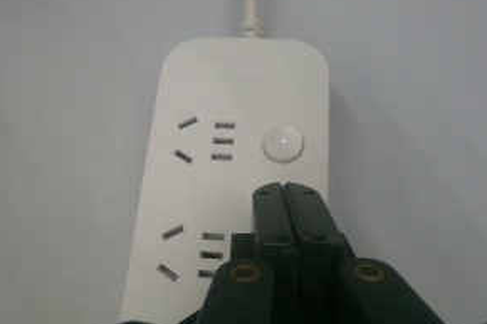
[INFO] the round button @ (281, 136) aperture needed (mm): 15
